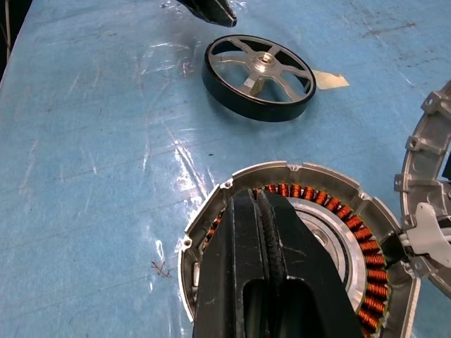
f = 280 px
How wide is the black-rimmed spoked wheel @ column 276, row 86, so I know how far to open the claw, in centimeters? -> I'd put it at 8.2cm.
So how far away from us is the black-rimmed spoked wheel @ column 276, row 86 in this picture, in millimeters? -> Roughly 218mm.
